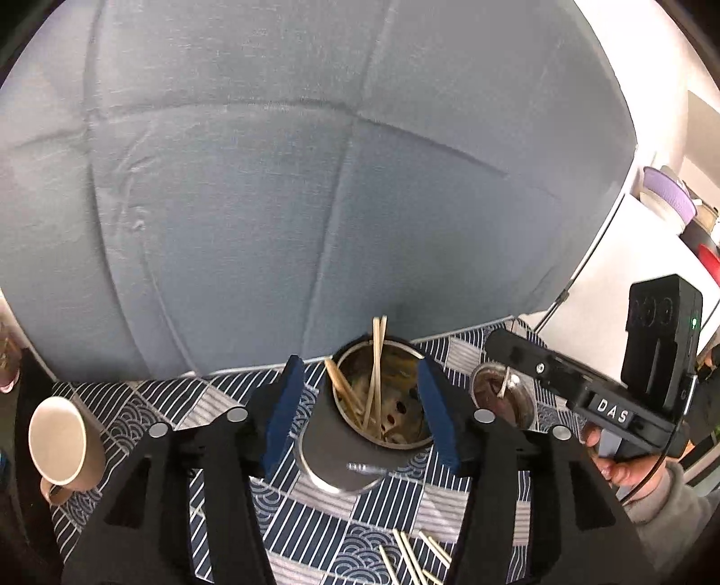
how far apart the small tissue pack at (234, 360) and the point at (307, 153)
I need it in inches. There isn't a small tissue pack in this view.
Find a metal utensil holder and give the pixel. (360, 443)
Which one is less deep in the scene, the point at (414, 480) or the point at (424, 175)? the point at (424, 175)
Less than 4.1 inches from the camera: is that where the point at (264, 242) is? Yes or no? no
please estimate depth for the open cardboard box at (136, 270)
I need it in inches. This photo doesn't show any open cardboard box.
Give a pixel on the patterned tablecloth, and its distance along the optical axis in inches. (189, 405), 11 inches
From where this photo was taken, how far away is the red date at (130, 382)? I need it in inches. There isn't a red date in this view.
